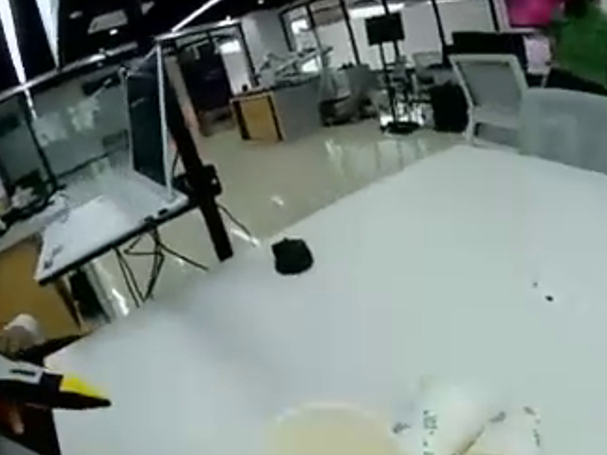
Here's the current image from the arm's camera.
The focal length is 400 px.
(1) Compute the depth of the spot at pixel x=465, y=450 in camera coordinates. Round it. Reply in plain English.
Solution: The distance from the camera to the spot at pixel x=465, y=450 is 25 centimeters.
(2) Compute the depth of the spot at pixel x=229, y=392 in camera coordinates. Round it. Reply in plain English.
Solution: The distance from the camera to the spot at pixel x=229, y=392 is 42 centimeters.
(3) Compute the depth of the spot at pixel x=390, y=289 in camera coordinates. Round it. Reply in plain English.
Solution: The distance from the camera to the spot at pixel x=390, y=289 is 55 centimeters.
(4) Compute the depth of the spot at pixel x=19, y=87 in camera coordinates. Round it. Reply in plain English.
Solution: The distance from the camera to the spot at pixel x=19, y=87 is 456 centimeters.
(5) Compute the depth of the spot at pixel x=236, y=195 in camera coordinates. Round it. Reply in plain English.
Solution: The distance from the camera to the spot at pixel x=236, y=195 is 351 centimeters.
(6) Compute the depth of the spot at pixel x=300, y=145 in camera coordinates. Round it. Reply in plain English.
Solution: The distance from the camera to the spot at pixel x=300, y=145 is 480 centimeters.
